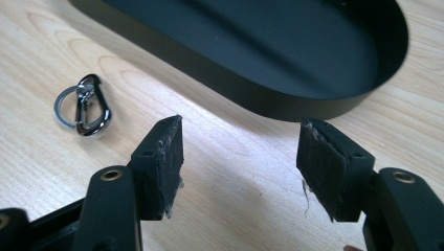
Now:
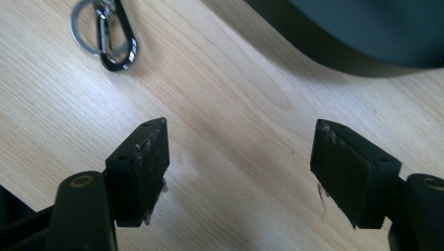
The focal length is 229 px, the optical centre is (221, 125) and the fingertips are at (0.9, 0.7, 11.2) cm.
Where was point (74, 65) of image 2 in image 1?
[51, 140]
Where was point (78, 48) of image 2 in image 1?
[56, 125]
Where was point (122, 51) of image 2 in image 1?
[96, 121]
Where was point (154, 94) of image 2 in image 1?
[123, 156]
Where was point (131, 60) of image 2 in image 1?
[102, 125]
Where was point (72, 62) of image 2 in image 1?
[49, 137]
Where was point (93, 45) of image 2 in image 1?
[71, 121]
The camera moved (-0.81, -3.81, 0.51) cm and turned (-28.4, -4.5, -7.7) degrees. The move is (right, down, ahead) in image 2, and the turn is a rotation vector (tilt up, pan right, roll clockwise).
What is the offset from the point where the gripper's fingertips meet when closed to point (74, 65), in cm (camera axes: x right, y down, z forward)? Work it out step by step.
Match in image 1: (51, 140)
Lens distortion: small
With the camera's turn undone = (51, 140) rotated by (28.4, 4.5, 7.7) degrees = (67, -2)
Parallax in y = -2 - 65 = -67 px
Pixels from centre = -2 - 125 = -127 px
Depth = (focal length * move down - pixels from centre * move ahead) / parallax = (229 * (-3.81) - (-127) * 0.51) / (-67) = (-872.49 - (-64.77)) / (-67) = -807.72 / (-67) = 12.1 cm
Right of the camera = (x - centre x) * depth / focal length = (74 - 221) * 12.1 / 229 = -7.8 cm
Down from the camera = (y - centre y) * depth / focal length = (65 - 125) * 12.1 / 229 = -3.2 cm
From the fingertips = (right, down, depth) - fingertips = (-7.8, -3.2, 12.1) - (0.9, 0.7, 11.2) = (-8.7, -3.9, 0.9) cm
Between the fingers? no
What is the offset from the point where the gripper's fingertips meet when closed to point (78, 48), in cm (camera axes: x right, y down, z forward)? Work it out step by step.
Match in image 1: (56, 125)
Lens distortion: small
With the camera's turn undone = (56, 125) rotated by (28.4, 4.5, 7.7) degrees = (68, -20)
Parallax in y = -20 - 48 = -68 px
Pixels from centre = -20 - 125 = -145 px
Depth = (focal length * move down - pixels from centre * move ahead) / parallax = (229 * (-3.81) - (-145) * 0.51) / (-68) = (-872.49 - (-73.95)) / (-68) = -798.54 / (-68) = 11.7 cm
Right of the camera = (x - centre x) * depth / focal length = (78 - 221) * 11.7 / 229 = -7.3 cm
Down from the camera = (y - centre y) * depth / focal length = (48 - 125) * 11.7 / 229 = -3.9 cm
From the fingertips = (right, down, depth) - fingertips = (-7.3, -3.9, 11.7) - (0.9, 0.7, 11.2) = (-8.2, -4.6, 0.5) cm
Between the fingers? no
